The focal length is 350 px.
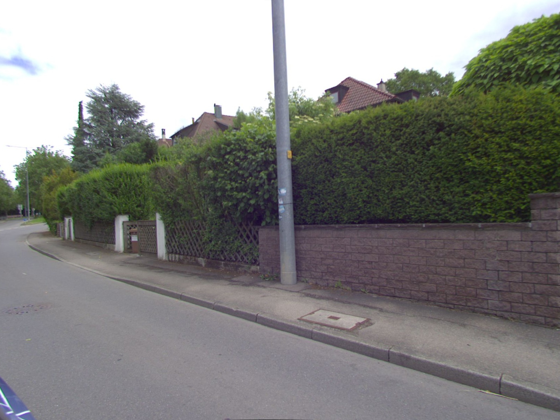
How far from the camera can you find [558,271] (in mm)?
4183

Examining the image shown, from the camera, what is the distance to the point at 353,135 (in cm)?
618

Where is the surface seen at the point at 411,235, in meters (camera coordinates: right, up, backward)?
(2.00, -0.38, -5.39)

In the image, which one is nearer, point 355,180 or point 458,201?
point 458,201

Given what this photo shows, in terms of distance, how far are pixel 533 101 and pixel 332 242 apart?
11.5 feet

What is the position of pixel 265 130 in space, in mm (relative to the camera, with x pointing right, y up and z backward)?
(-303, 1649, -7401)

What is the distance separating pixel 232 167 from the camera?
7708 millimetres

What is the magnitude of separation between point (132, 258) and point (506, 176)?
10.0 metres

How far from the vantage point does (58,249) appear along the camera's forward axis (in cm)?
1381

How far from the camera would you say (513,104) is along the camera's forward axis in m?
4.72

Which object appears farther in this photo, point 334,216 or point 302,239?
point 302,239

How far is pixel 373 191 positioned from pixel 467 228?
1.57 metres

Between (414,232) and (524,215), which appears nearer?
(524,215)

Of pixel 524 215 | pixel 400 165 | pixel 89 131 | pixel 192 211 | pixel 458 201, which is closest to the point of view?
pixel 524 215

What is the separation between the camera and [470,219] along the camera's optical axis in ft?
15.8

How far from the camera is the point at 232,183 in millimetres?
7695

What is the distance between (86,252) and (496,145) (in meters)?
13.4

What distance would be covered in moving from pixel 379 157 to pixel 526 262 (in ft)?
7.98

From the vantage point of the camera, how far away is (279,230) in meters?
6.75

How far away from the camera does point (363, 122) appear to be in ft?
19.6

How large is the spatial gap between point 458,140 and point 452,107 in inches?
19.1

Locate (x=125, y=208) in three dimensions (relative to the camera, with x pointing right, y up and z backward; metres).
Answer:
(-6.11, 0.07, -13.68)

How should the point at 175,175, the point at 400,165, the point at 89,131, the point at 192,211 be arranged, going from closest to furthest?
1. the point at 400,165
2. the point at 192,211
3. the point at 175,175
4. the point at 89,131
